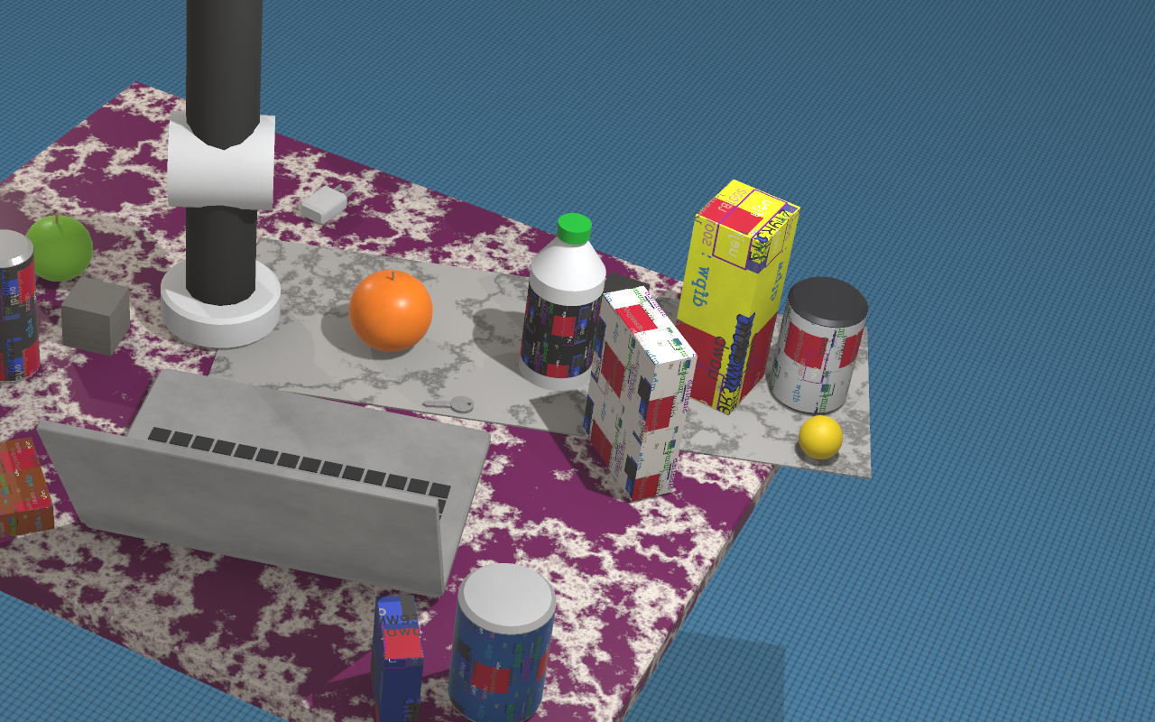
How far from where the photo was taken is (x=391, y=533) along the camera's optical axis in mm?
1604

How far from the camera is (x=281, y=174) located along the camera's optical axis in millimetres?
2160

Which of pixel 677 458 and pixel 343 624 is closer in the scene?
pixel 343 624

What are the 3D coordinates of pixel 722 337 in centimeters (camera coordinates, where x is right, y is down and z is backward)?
(13.0, -2.1, -189.2)

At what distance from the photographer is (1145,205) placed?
3.846 meters

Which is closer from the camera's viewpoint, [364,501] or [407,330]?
[364,501]

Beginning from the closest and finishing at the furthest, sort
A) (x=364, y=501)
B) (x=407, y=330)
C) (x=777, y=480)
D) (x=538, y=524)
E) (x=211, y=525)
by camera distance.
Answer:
(x=364, y=501)
(x=211, y=525)
(x=538, y=524)
(x=407, y=330)
(x=777, y=480)

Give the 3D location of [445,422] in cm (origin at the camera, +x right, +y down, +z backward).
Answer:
(-11.8, 5.5, -188.5)

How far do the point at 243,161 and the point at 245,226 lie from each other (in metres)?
0.079

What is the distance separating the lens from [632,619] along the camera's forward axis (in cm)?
172.0

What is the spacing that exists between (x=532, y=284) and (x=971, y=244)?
194.4cm

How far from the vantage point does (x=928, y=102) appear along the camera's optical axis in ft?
13.271

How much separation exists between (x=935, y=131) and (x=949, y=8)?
1.633 feet

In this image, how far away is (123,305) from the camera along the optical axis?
1906 millimetres

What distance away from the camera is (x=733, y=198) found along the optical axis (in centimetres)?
186.4

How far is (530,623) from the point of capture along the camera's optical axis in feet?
5.088

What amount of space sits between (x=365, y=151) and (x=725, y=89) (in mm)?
733

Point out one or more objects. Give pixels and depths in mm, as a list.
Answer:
- can [817, 345]: 1897 mm
- block [96, 316]: 1879 mm
